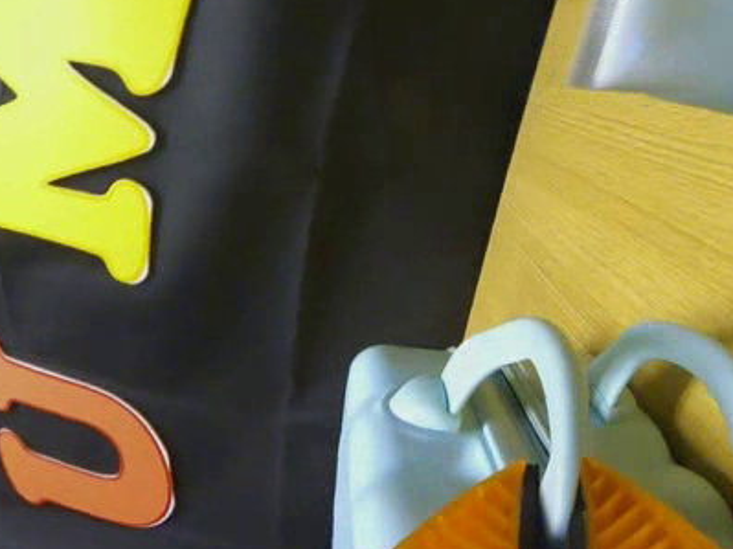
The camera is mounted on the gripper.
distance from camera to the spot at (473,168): 53.8 cm
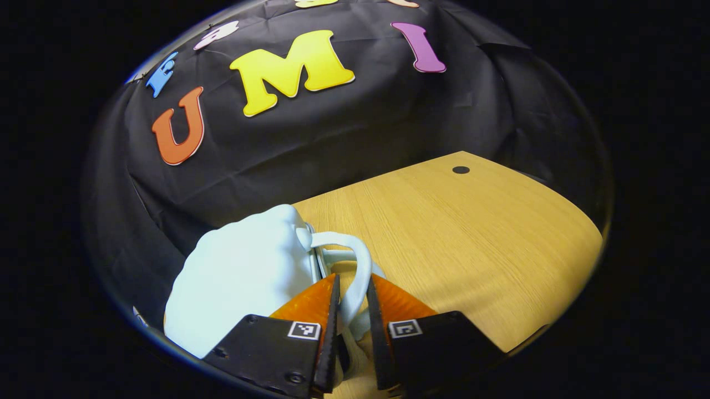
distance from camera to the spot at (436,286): 19.1 cm
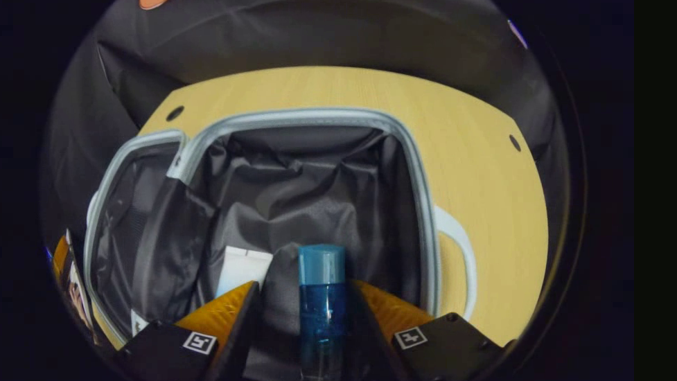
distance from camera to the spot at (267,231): 20.6 cm
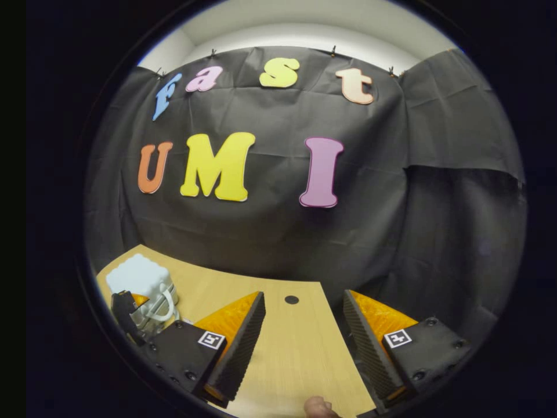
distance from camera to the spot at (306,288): 72.2 cm
